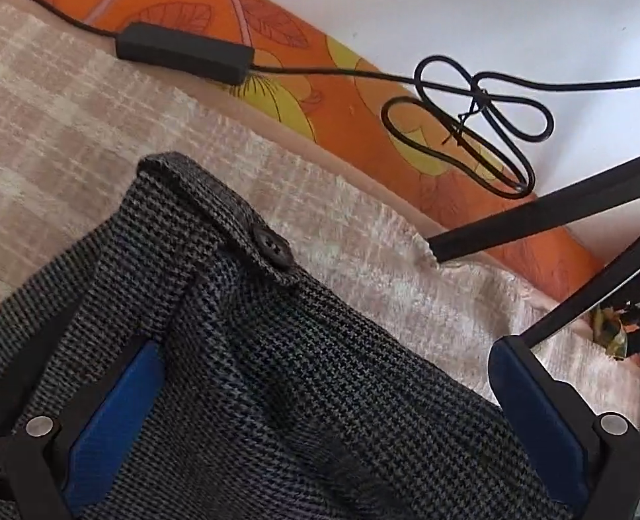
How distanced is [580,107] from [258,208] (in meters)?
0.195

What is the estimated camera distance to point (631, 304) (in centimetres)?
28.6

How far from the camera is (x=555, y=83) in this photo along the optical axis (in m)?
0.186

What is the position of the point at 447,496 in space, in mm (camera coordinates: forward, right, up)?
(101, 37, -70)

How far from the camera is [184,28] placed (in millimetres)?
174

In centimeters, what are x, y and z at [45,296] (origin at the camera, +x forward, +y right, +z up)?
(11.5, -9.3, -1.4)

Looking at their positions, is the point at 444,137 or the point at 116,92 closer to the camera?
the point at 116,92

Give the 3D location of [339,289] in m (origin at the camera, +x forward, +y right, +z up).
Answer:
(0.177, 0.008, -0.013)

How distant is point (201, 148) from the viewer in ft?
0.532

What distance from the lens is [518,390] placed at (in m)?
0.091

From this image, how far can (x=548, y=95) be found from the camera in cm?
19.7

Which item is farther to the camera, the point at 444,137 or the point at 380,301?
the point at 444,137

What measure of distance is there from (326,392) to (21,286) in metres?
0.114

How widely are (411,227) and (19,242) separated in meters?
0.178

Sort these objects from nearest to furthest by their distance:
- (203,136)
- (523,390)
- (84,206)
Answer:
1. (523,390)
2. (84,206)
3. (203,136)

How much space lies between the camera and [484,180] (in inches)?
9.76

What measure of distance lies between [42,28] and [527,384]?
0.235 meters

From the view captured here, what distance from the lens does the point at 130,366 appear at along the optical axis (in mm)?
95

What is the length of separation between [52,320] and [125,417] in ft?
0.172

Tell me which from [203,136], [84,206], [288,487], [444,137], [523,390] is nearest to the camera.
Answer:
[523,390]

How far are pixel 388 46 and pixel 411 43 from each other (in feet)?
0.046

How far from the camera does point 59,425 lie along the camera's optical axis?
68 millimetres

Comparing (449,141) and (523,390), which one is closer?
(523,390)
